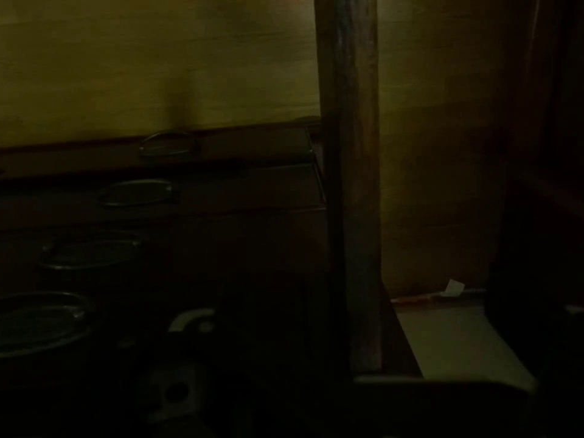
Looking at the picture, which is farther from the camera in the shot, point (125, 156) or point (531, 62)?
point (531, 62)

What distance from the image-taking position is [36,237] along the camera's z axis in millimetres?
461

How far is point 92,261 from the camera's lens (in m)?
0.394

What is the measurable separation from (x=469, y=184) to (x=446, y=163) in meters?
0.079

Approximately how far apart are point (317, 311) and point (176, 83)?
2.547 ft

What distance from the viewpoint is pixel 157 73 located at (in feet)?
3.060

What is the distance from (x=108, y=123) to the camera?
96.9 cm

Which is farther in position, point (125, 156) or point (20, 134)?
point (20, 134)

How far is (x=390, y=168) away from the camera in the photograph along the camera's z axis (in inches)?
40.74

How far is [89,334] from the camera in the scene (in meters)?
0.293

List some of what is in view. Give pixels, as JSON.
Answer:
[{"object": "narrow wooden bar", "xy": [360, 213]}]

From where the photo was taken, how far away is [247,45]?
918mm

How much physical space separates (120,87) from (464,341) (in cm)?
93.8

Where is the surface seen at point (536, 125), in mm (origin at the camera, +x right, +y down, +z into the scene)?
(492, -189, 903)

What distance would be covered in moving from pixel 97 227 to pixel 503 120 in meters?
0.883

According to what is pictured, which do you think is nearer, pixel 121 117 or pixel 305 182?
pixel 305 182

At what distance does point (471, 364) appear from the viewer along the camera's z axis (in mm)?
947

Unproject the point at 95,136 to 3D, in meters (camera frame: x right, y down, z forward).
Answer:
(-0.431, -0.181, 0.980)
